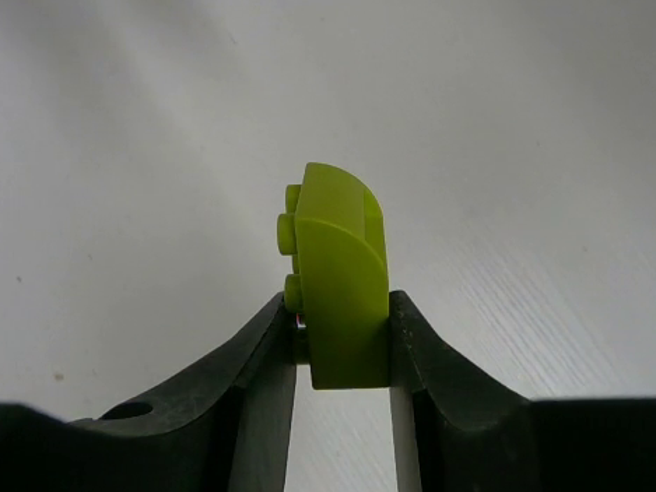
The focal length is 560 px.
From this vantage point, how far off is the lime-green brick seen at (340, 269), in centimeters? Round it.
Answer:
12
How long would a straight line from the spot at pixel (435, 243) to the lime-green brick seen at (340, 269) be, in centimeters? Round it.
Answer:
25
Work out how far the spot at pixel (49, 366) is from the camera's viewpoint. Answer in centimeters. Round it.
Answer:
36
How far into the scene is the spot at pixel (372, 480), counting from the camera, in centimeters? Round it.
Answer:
34
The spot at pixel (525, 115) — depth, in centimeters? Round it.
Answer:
36
